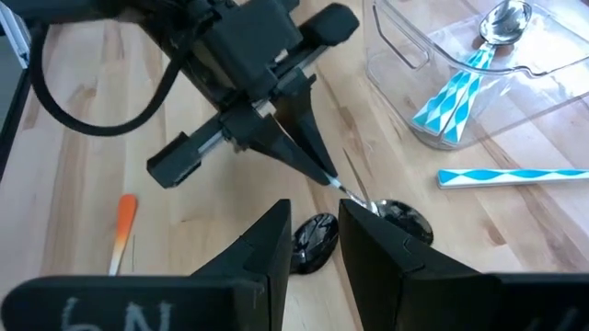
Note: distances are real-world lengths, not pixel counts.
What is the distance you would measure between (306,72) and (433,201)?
0.656 ft

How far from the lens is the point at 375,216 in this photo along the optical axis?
0.090 metres

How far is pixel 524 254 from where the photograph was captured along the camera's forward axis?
223 millimetres

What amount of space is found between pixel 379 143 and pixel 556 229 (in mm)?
151

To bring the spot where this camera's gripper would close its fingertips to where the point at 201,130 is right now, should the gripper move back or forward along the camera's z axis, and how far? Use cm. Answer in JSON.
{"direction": "forward", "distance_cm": 8.9}

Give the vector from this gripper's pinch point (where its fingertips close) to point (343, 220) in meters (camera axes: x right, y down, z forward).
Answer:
(0.006, 0.000, -0.011)

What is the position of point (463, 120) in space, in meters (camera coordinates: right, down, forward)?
(0.155, -0.038, 0.272)

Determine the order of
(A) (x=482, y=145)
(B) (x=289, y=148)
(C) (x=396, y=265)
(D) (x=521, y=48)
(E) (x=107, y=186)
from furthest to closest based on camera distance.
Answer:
(D) (x=521, y=48)
(E) (x=107, y=186)
(A) (x=482, y=145)
(B) (x=289, y=148)
(C) (x=396, y=265)

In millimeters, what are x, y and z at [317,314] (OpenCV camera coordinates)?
(18, 113, 221)

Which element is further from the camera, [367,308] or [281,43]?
[281,43]

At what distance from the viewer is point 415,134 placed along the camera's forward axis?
0.290 m

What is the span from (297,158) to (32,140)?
33.9 cm

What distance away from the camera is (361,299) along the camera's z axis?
3.32 inches

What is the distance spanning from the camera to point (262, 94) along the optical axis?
0.190 meters

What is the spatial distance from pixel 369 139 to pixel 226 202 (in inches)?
5.89

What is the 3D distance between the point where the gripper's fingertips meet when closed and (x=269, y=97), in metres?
0.124

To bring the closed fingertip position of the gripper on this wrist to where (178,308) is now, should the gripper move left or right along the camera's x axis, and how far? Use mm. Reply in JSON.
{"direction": "left", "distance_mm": 24}

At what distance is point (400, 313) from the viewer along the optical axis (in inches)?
2.48

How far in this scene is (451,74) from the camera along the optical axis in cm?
32.4

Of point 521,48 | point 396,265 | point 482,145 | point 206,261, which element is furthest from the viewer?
point 521,48

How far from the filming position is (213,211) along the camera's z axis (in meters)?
0.274

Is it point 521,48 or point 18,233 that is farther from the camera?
point 521,48

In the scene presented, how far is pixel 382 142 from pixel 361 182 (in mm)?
49

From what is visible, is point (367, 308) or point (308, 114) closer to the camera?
point (367, 308)

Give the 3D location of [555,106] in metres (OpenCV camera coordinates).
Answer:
(0.253, -0.054, 0.286)

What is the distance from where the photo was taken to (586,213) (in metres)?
0.232

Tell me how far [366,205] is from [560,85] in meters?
0.237
